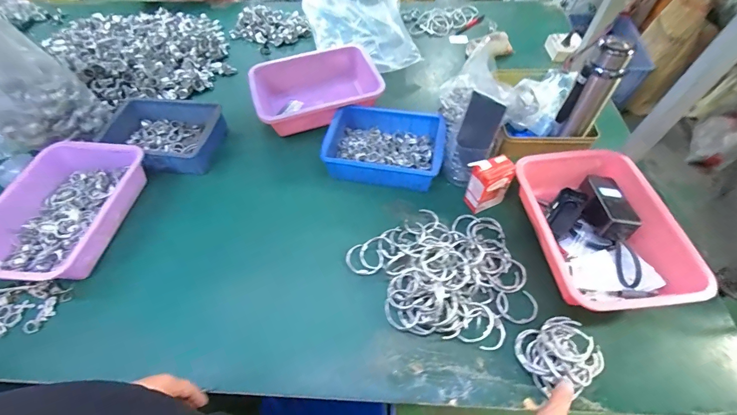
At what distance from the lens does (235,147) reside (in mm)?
842

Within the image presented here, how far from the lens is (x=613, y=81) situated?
24.29 inches

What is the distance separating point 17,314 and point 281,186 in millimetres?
507

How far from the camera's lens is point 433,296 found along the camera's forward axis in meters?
0.555

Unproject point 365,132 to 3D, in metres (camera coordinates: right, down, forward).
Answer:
(-0.006, -0.180, 0.798)

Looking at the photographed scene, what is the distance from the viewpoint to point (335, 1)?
41.83 inches

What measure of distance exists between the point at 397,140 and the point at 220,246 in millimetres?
454

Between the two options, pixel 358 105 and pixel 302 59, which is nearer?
pixel 358 105

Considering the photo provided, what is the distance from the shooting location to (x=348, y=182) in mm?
732

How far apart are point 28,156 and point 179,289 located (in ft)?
1.443

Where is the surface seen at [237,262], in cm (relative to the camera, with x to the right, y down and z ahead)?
(-28.1, 11.8, 71.7)

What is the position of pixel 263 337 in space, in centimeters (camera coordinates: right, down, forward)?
(-24.2, 30.0, 76.7)

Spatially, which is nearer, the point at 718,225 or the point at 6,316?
the point at 6,316

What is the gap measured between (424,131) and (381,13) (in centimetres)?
47.2

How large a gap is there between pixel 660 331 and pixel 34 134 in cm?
123.2

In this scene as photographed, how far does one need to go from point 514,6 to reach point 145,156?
1.162 meters

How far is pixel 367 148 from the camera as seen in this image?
74.9cm

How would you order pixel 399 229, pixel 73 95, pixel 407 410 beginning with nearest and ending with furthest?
pixel 399 229 < pixel 73 95 < pixel 407 410

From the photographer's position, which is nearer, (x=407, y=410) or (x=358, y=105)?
(x=358, y=105)

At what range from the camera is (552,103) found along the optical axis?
30.31 inches

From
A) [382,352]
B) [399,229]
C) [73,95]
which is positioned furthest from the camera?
[73,95]

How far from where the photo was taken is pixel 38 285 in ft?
1.993

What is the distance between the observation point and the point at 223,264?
2.320ft
